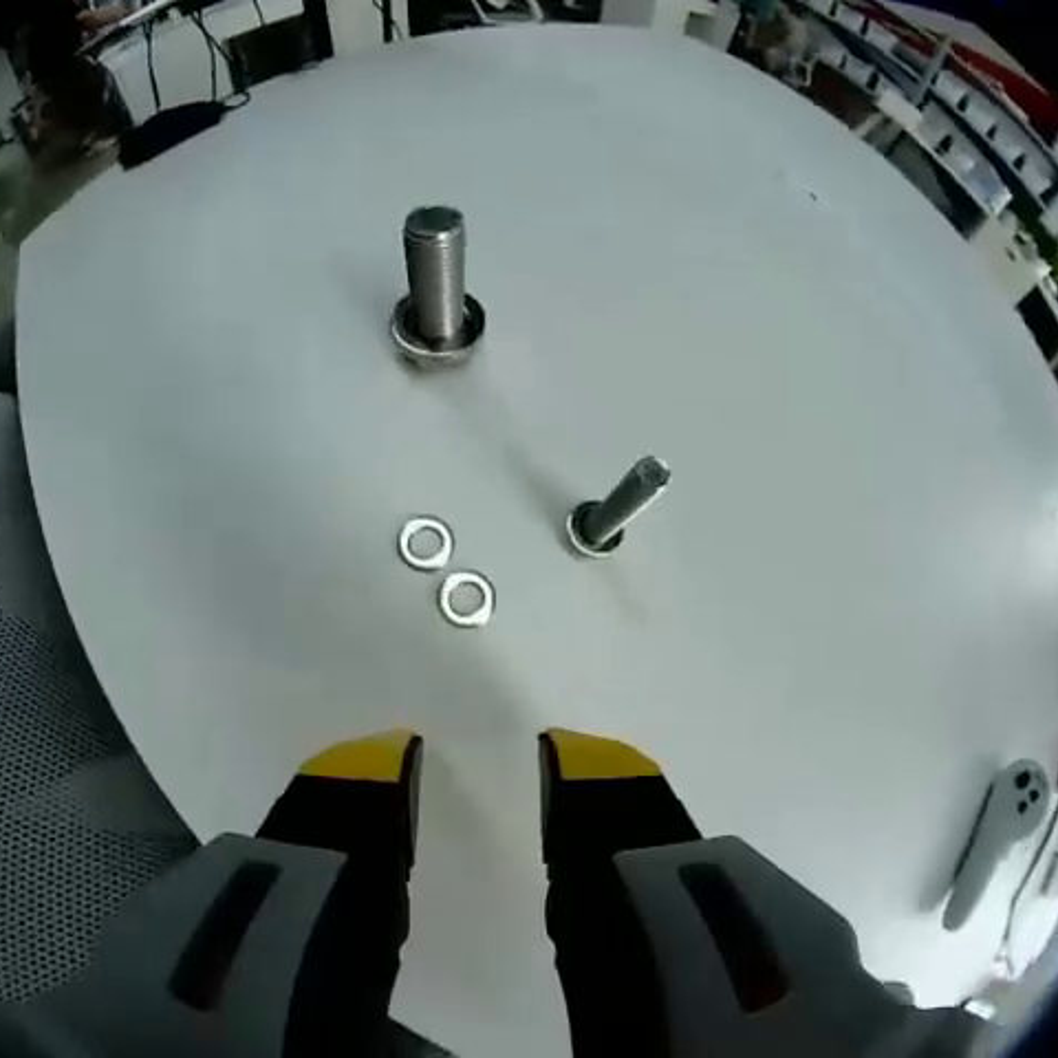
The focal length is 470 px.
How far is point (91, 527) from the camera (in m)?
0.162
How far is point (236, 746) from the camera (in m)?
0.141
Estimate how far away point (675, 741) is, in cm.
14.4
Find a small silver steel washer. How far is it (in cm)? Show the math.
Position in the image: (428, 563)
Endpoints: (397, 543), (452, 543)
Span in the image = 452 - 397 = 55 px
Real span ≈ 1.9 cm
Distance = focal length · real span / span in the image = 470 · 1.9 / 55 = 16.2 cm
